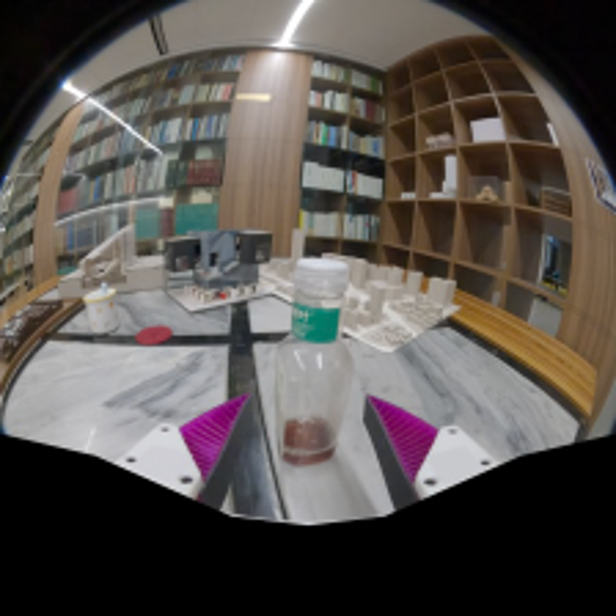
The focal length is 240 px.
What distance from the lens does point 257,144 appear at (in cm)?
186.4

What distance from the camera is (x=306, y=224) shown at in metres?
2.254

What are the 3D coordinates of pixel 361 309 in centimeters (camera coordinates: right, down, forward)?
(13.4, 0.5, 59.5)

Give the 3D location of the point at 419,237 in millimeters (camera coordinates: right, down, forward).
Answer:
(1061, -664, 2062)

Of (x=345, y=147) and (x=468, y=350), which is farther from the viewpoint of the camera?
(x=345, y=147)

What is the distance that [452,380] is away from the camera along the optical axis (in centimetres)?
36.9

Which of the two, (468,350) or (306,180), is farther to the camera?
(306,180)

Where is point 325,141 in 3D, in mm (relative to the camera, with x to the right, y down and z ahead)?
(179, -1694, 2029)

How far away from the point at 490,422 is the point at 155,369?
56.0 cm

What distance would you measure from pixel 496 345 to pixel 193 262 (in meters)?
1.085

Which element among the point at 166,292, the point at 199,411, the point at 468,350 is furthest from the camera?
the point at 166,292

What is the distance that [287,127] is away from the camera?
187.3cm

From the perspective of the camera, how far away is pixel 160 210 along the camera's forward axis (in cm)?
184.1

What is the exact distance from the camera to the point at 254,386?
0.347 meters

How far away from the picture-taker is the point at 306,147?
86.76 inches

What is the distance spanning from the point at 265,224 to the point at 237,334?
6.126 feet

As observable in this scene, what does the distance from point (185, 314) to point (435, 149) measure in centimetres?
220.0

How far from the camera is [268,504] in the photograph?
0.165 m

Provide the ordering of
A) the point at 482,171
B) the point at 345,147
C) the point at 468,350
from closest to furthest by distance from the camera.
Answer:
the point at 468,350, the point at 482,171, the point at 345,147

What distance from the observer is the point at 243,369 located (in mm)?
384

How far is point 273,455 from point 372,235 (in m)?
2.596

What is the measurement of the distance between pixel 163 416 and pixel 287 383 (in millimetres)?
207

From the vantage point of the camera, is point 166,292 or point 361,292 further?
point 361,292
